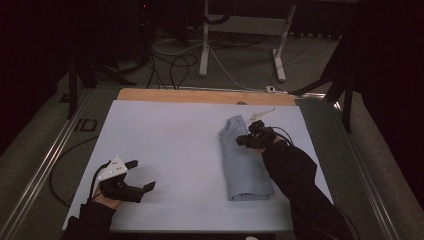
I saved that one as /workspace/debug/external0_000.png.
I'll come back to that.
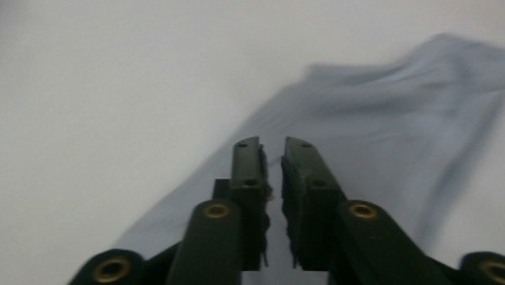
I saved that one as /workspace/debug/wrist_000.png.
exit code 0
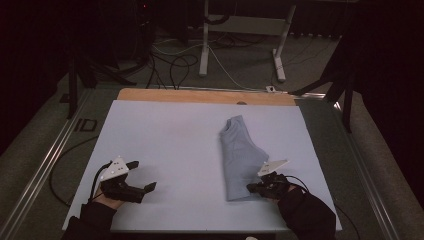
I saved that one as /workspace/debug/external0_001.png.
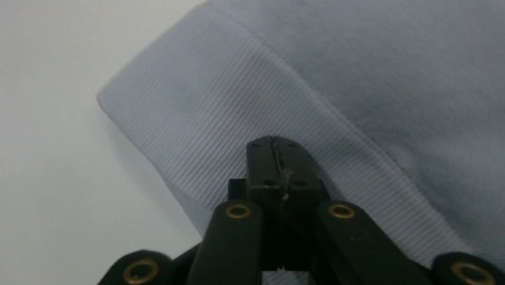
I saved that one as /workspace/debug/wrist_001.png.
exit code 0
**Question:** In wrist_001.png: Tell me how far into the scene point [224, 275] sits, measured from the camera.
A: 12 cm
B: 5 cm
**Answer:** B: 5 cm

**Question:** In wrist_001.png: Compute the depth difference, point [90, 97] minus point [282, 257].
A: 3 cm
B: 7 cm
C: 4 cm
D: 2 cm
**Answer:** B: 7 cm

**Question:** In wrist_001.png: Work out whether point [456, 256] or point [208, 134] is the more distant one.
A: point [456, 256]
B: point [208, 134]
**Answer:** B: point [208, 134]

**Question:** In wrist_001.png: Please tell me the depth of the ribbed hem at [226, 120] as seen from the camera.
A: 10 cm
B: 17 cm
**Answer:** A: 10 cm

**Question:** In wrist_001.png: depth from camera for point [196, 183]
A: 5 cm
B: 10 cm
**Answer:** B: 10 cm

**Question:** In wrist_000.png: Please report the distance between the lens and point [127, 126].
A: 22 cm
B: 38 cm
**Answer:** A: 22 cm

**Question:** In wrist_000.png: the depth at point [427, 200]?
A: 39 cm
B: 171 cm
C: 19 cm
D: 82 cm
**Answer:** C: 19 cm

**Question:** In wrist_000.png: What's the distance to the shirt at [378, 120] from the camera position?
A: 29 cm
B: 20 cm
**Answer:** B: 20 cm

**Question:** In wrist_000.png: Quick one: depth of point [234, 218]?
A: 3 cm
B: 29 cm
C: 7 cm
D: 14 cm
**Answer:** C: 7 cm

